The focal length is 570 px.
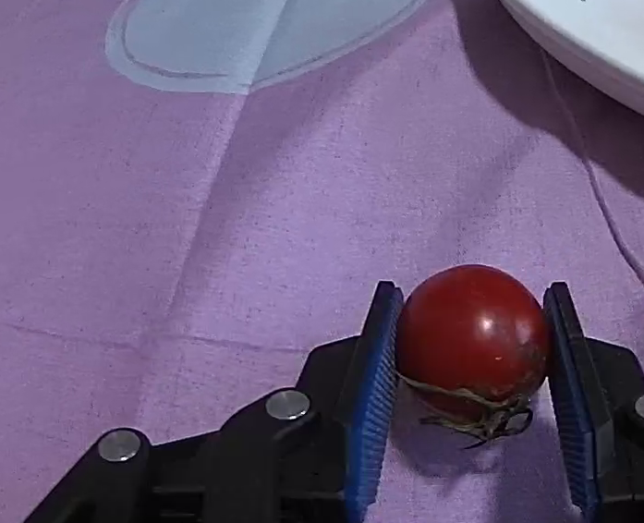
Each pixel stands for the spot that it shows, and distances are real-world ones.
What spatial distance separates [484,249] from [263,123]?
9.5 centimetres

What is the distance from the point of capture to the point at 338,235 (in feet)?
0.56

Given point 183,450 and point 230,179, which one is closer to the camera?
point 183,450

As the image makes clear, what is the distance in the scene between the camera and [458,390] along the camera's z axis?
10.5 cm

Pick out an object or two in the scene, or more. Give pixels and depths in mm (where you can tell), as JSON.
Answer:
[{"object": "red tomato", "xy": [472, 339], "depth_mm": 103}, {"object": "purple cloth", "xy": [195, 173], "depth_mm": 196}, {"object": "white oval plate", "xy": [565, 6]}]

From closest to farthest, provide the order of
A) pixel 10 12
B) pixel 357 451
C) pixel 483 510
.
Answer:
1. pixel 357 451
2. pixel 483 510
3. pixel 10 12

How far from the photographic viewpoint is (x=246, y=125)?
0.21 meters

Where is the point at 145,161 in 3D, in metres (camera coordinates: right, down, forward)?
(-0.067, -0.034, 0.204)

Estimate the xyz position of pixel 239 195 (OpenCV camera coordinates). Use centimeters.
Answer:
(-2.8, -2.1, 18.7)

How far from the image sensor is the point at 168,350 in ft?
0.52

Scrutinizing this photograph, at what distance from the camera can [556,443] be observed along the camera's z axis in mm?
125

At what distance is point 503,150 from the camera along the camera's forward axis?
17.9cm

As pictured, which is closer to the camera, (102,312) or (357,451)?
(357,451)

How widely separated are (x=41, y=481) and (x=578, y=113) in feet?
0.70

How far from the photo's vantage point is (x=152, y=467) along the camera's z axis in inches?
3.22

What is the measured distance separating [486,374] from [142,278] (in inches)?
4.46

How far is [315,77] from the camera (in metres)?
0.22

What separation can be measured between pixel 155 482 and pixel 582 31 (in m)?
0.21
